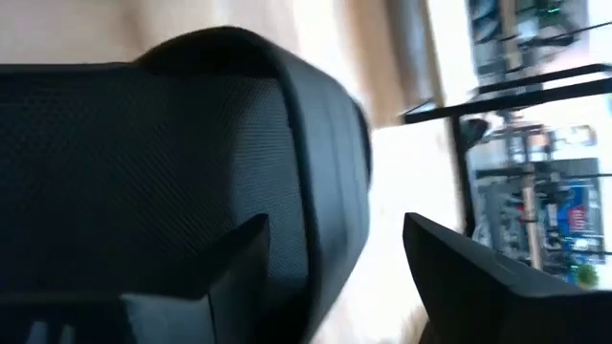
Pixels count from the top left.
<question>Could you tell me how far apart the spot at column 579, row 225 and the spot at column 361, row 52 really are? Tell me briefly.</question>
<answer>Roughly 3.839 metres in a straight line.</answer>
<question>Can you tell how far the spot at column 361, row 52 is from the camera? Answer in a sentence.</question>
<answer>The depth is 0.266 metres.</answer>
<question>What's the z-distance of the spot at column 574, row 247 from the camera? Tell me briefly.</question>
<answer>Approximately 3.074 metres.</answer>
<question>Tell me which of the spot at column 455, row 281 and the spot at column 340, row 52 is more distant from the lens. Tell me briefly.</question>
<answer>The spot at column 340, row 52, by depth.</answer>
